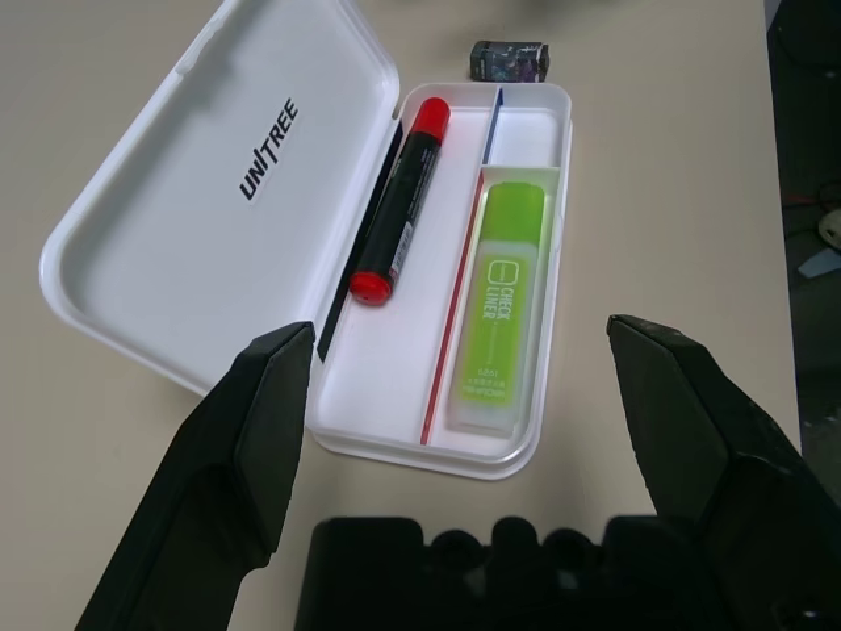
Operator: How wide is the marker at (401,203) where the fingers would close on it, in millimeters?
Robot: 18 mm
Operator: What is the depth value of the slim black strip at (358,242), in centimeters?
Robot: 22.7 cm
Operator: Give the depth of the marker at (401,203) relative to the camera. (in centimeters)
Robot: 23.2 cm
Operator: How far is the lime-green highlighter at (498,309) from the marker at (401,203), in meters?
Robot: 0.071 m
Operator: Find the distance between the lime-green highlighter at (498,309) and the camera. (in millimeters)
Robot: 198 mm
